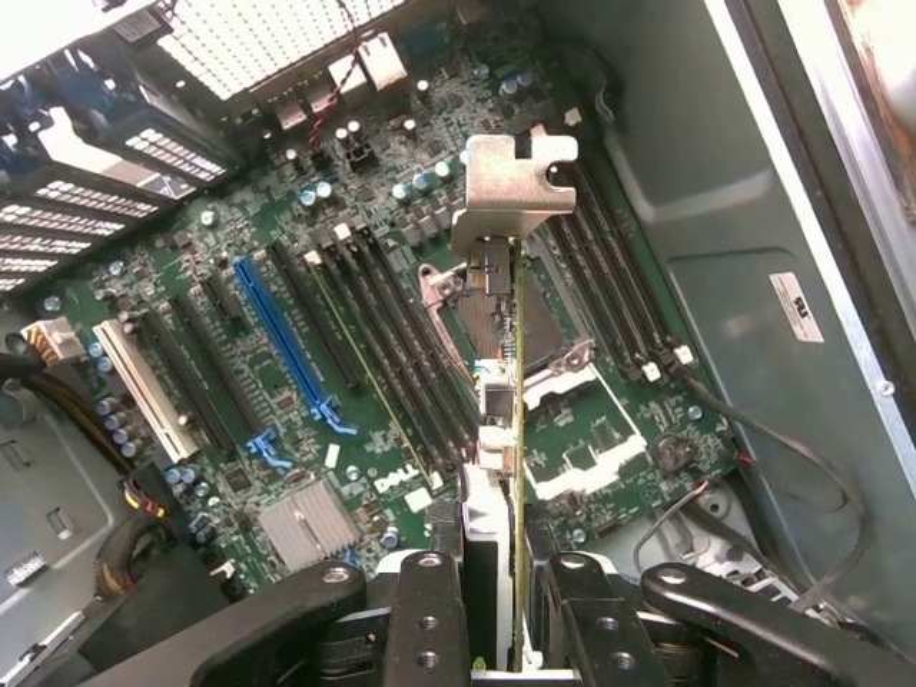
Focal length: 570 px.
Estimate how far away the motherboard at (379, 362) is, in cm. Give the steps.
True size ~ 30.4 cm
Endpoints: (171, 486), (631, 214)
Apparent size = sqrt((631 - 171)**2 + (486 - 214)**2) = 534 px
Depth = focal length * true size / apparent size = 570 * 30.4 / 534 = 32.4 cm
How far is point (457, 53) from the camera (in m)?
0.304
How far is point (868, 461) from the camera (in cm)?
22.0
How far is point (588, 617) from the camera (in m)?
0.086
